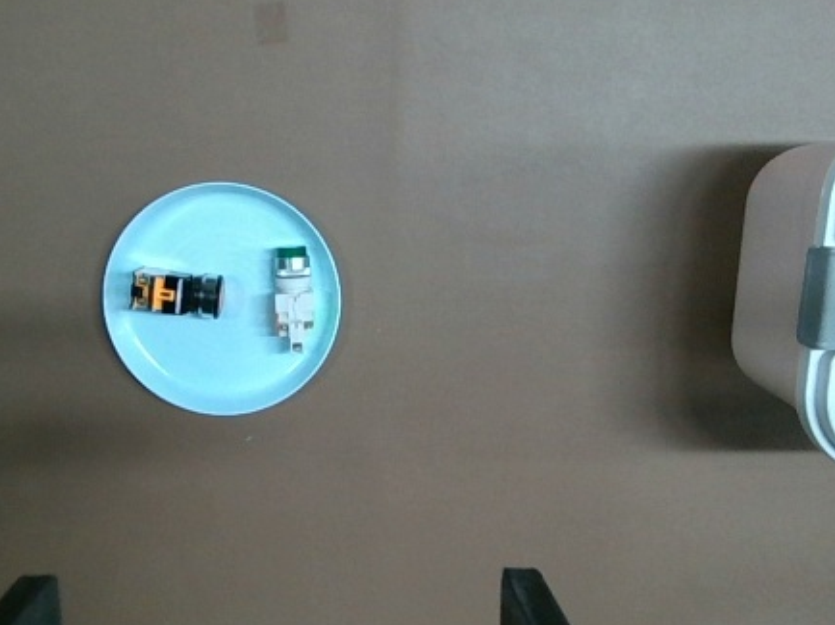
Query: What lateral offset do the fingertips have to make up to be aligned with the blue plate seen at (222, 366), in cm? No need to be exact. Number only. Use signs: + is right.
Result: -8
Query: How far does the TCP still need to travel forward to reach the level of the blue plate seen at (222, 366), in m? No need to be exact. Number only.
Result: 0.44
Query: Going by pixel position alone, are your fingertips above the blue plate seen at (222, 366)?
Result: no
